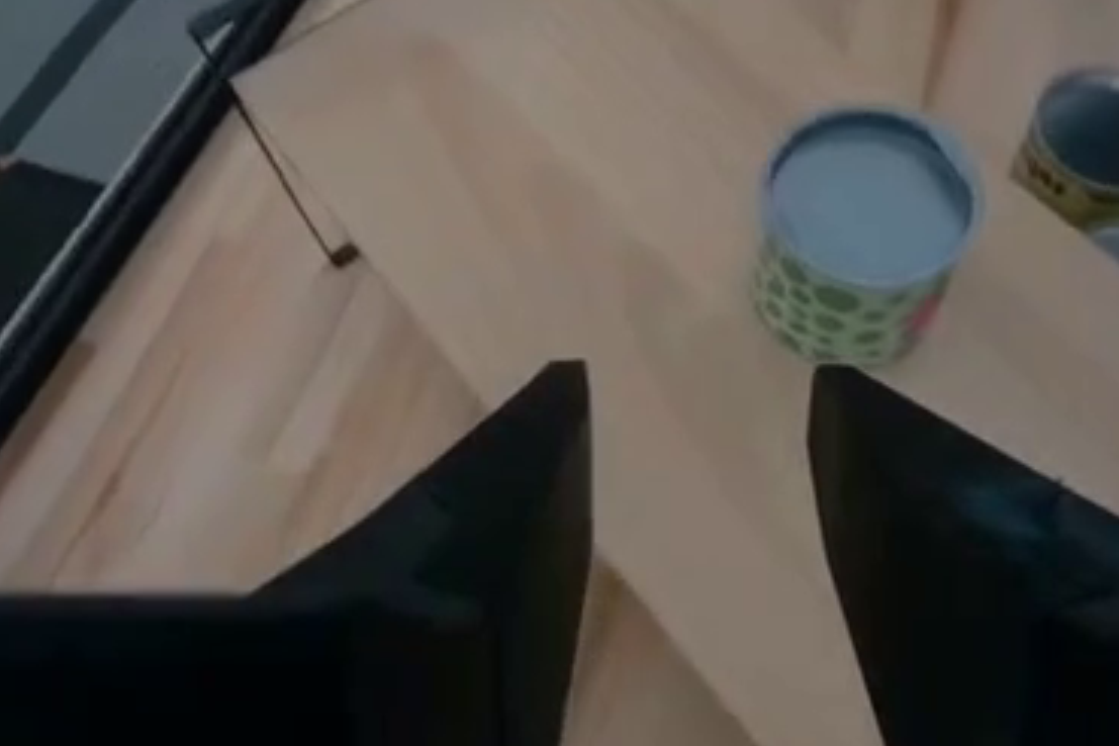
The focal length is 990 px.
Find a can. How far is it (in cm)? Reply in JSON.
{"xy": [874, 198], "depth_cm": 29.1}
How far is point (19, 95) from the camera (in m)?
1.749
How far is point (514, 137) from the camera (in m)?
0.377
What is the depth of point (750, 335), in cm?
32.8
